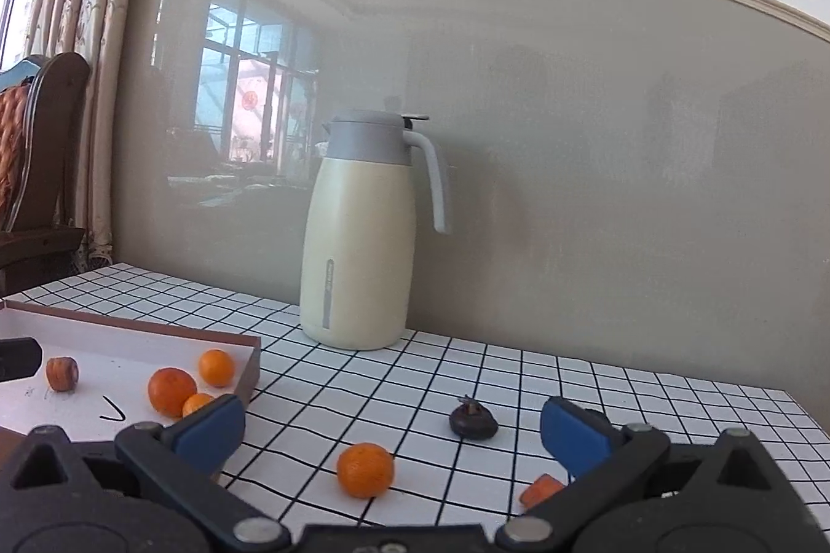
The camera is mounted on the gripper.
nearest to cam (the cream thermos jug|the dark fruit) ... The dark fruit.
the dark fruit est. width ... 40 mm.
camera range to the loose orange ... 286 mm.
